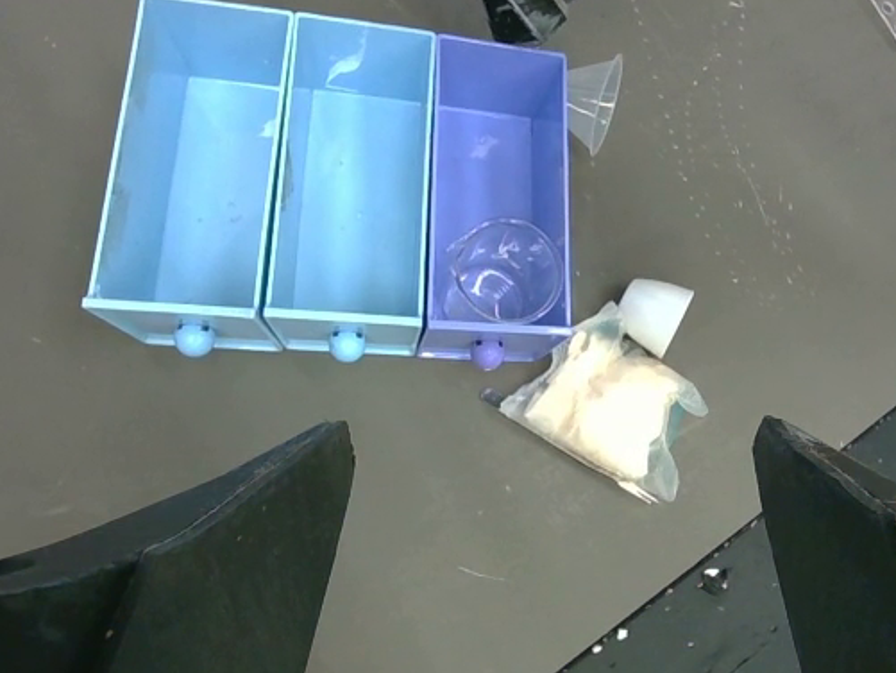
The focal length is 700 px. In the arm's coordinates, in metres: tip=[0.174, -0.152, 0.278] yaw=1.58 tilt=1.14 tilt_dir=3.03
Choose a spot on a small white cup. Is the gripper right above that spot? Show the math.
Small white cup: at (653, 306)
Where the gripper would land: (444, 495)
Error right in the image ≈ 0.118 m
Error up in the image ≈ 0.109 m
Image right, in the arm's axes = (cos(yaw), sin(yaw)) = (cos(1.58), sin(1.58)) = (-0.009, 1.000)
Image up, in the arm's axes = (-sin(yaw), cos(yaw)) = (-1.000, -0.009)
Move = error right × image right + error up × image up = 0.118 × (-0.009, 1.000) + 0.109 × (-1.000, -0.009) = (-0.110, 0.117) m
Target = tip + move = (0.174, -0.152) + (-0.110, 0.117) = (0.064, -0.035) m
Distance to move = √((-0.110)² + 0.117²) = 0.161 m
Lined up (within 0.02 m)? 0.161 ≥ 0.02, so no
